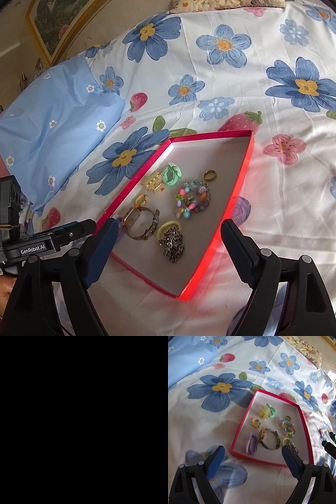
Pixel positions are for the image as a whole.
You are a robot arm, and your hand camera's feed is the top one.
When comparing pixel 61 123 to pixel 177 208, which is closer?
pixel 177 208

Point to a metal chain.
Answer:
(172,245)

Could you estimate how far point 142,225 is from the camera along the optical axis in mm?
243

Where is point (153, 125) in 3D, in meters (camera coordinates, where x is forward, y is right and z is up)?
(0.528, -0.049, 0.143)

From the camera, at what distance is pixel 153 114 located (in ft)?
1.86

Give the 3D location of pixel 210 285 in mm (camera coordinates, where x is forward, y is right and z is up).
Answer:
(124, 44, -117)

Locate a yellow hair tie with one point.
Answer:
(165,227)

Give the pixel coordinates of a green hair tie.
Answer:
[172,176]

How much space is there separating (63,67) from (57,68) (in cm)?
3.8

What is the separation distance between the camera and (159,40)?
1.497ft

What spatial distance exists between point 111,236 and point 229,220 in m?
0.08

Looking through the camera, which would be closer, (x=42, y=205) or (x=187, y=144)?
(x=187, y=144)

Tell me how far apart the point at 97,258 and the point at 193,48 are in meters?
0.60

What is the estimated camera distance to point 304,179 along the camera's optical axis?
0.536ft

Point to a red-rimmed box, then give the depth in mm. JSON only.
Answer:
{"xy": [242, 171], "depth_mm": 202}

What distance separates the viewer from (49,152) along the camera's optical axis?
0.54 m

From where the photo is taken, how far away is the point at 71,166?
557 mm

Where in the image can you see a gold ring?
(209, 176)

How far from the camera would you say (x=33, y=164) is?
54.4 cm

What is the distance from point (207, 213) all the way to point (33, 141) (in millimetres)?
796

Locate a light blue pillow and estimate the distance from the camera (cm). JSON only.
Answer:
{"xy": [56, 129], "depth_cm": 62.9}

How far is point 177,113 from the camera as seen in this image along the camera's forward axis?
0.49 meters

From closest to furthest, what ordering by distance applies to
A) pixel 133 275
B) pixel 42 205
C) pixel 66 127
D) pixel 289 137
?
pixel 133 275
pixel 289 137
pixel 42 205
pixel 66 127
